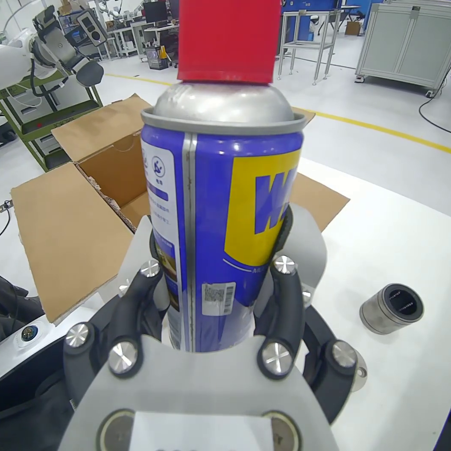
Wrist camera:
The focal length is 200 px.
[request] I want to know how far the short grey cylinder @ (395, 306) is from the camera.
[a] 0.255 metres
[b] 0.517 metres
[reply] a
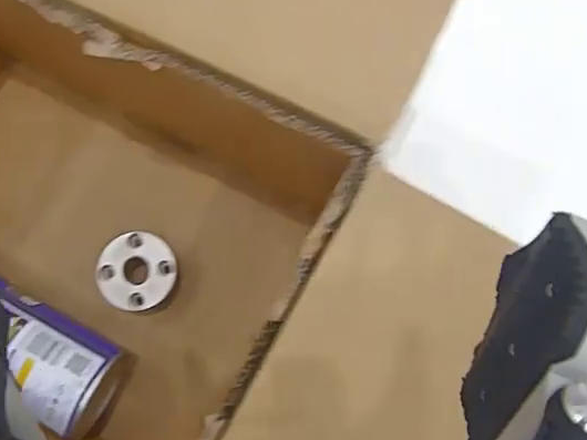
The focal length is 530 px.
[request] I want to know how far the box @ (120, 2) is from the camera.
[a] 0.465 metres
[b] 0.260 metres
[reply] b
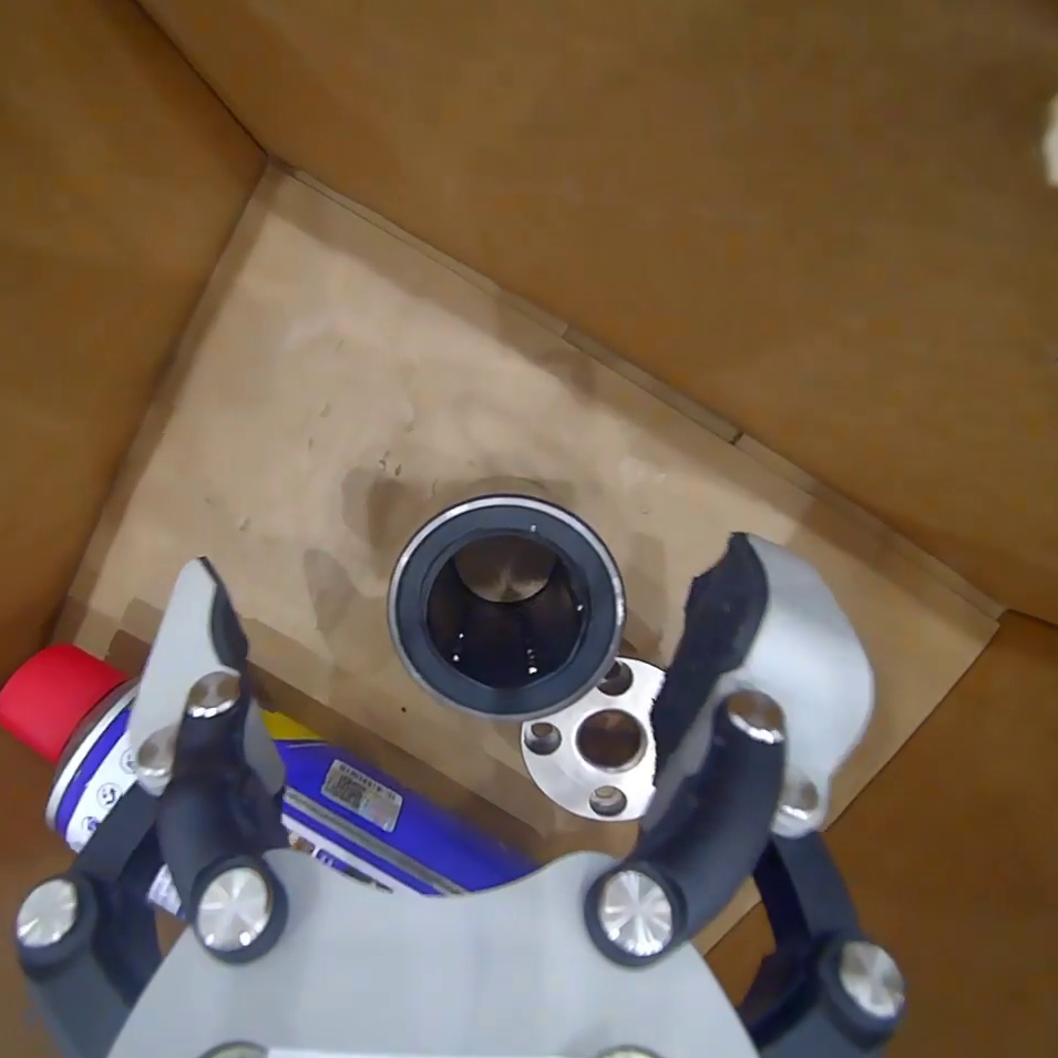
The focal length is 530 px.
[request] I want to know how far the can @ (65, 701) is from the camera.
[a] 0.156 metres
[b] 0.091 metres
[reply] a
